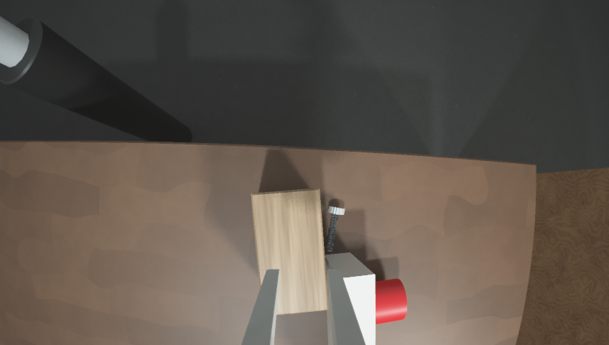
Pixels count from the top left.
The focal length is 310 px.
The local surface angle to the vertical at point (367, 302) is 90°.
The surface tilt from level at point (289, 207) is 0°.
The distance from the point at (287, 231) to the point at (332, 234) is 2.9 in.
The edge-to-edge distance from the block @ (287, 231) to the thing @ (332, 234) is 0.4 in.
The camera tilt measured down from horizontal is 85°.
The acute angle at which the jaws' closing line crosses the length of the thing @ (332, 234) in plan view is 80°.
